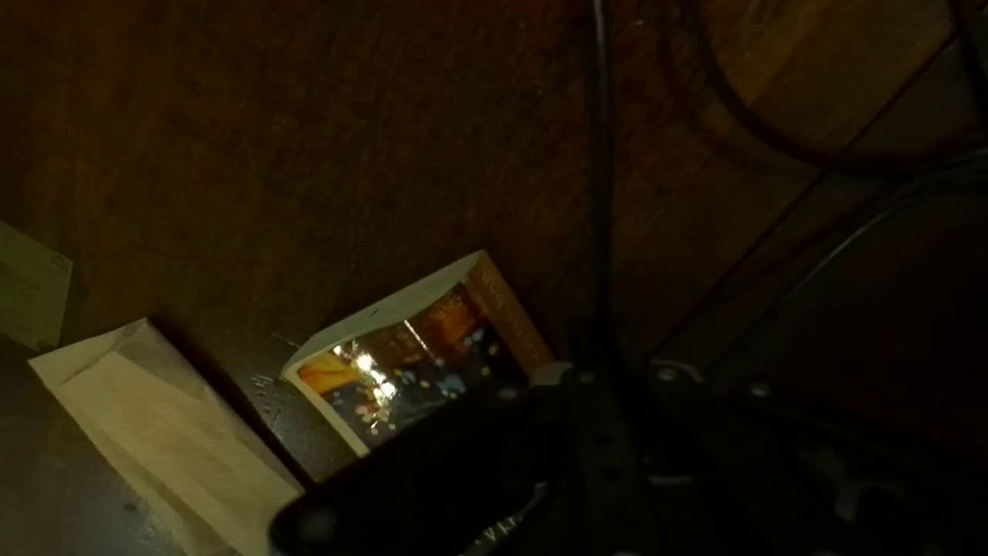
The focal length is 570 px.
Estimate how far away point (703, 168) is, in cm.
22.0
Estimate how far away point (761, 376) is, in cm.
25.9
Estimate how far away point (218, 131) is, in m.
0.246
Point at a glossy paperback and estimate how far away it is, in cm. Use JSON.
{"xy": [420, 359], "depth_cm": 23.5}
